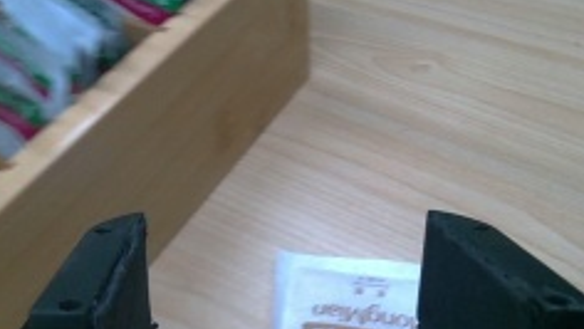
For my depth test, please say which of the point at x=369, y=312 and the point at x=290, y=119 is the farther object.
The point at x=290, y=119
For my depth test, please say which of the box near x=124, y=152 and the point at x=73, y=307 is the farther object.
The box near x=124, y=152
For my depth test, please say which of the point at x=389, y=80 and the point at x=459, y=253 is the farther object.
The point at x=389, y=80
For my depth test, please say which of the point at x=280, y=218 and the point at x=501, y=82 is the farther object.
The point at x=501, y=82
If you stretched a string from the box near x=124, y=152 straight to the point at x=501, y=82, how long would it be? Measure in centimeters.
18.3 centimeters
